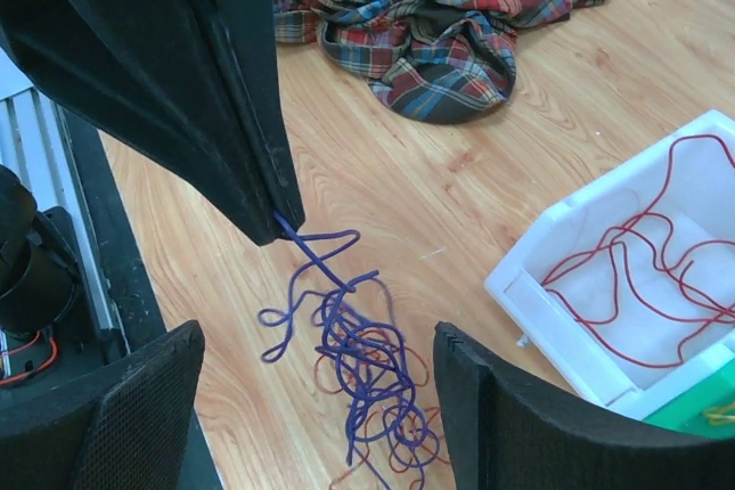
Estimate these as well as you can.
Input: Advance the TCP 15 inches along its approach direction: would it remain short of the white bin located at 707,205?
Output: No
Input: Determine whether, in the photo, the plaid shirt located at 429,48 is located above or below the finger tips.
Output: Above
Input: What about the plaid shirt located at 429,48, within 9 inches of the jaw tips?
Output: No
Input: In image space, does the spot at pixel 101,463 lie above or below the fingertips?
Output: Below
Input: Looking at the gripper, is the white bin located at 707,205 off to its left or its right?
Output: Right
